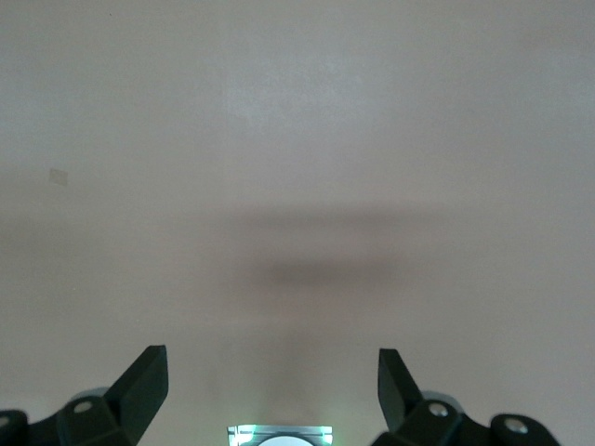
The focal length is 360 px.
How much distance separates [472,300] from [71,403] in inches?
24.48

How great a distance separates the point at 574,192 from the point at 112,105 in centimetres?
73.5

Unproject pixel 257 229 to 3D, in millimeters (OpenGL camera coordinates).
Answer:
(-68, -9, -588)

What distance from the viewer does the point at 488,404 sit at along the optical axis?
25.67 inches

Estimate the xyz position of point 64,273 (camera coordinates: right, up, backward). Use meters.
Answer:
(-0.405, -0.085, -0.614)

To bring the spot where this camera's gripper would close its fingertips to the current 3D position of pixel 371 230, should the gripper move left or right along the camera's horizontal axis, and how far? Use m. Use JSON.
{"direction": "right", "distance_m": 0.127}

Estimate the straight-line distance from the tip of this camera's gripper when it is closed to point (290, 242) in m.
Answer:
0.43

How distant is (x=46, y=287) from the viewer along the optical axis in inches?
24.42

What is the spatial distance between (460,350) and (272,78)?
21.82 inches

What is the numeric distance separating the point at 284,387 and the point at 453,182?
0.46 metres

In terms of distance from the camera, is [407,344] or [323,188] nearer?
[323,188]

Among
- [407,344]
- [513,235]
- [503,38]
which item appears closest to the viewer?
[503,38]

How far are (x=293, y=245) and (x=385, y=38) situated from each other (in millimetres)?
342

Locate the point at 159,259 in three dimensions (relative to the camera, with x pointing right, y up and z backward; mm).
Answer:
(-236, -59, -604)

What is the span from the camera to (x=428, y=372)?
640mm

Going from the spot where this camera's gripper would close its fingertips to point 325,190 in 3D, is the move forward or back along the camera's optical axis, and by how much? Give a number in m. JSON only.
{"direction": "forward", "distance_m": 0.408}

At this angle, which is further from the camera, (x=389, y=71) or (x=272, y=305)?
(x=272, y=305)

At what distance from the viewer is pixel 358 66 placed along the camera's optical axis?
529mm

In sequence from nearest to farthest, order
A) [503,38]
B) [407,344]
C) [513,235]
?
1. [503,38]
2. [513,235]
3. [407,344]

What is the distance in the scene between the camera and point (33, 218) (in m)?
0.59

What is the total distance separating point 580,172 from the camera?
556mm

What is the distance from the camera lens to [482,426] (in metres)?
0.10

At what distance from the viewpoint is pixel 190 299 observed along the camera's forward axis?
61.9 centimetres

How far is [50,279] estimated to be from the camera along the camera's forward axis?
61.6cm

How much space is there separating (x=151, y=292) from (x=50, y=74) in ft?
1.23

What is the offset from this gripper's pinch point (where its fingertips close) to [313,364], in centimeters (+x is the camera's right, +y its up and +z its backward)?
(3.6, -19.1, -47.8)

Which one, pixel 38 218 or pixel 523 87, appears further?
pixel 38 218
